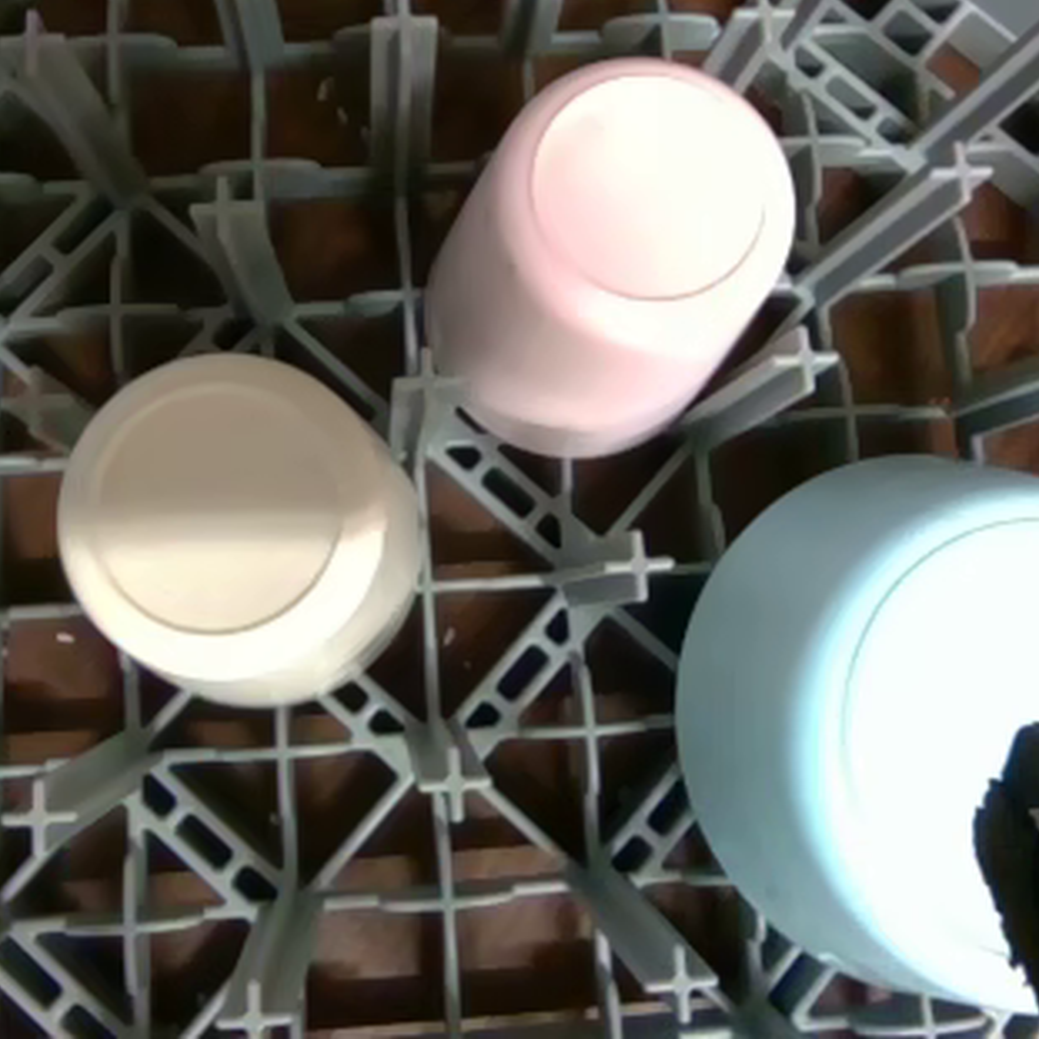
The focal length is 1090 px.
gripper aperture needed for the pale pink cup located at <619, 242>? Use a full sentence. The true width of the pale pink cup located at <619, 242> is 5.7 cm.
